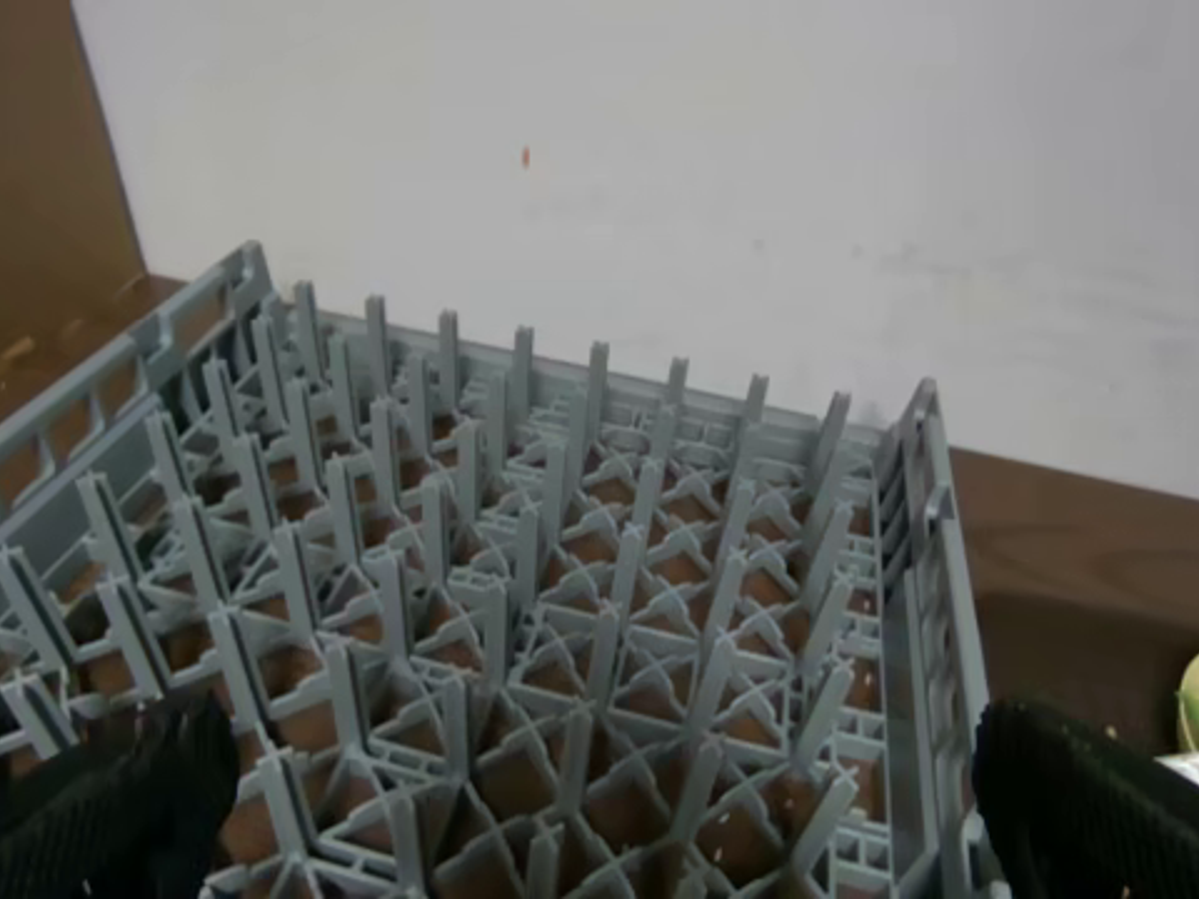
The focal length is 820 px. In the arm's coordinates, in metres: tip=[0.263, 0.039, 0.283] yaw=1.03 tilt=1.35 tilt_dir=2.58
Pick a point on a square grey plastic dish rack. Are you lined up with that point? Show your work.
Square grey plastic dish rack: pixel (558, 598)
Going straight down, the gripper lands: below the picture
Error right in the picture ≈ 0.007 m
Error up in the picture ≈ 0.256 m
Picture right, in the arm's axes = (cos(yaw), sin(yaw)) = (cos(1.03), sin(1.03)) = (0.515, 0.857)
Picture up, in the arm's axes = (-sin(yaw), cos(yaw)) = (-0.857, 0.515)
Move = error right * picture right + error up * picture up = 0.007 * (0.515, 0.857) + 0.256 * (-0.857, 0.515) = (-0.216, 0.138) m
Target = tip + move = (0.263, 0.039) + (-0.216, 0.138) = (0.047, 0.177) m
Length of the move = sqrt((-0.216)^2 + 0.138^2) = 0.256 m
Lined up (within 0.02 m)? 0.256 >= 0.02, so no
